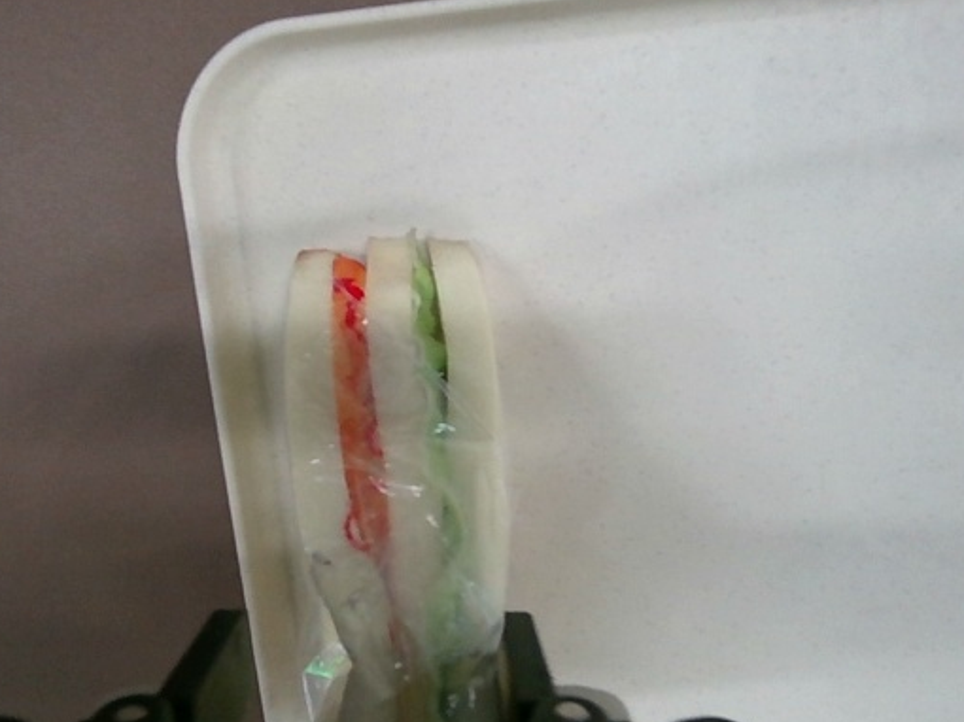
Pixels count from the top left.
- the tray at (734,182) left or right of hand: right
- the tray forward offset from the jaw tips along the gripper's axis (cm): 4
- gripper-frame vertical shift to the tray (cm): 10 up
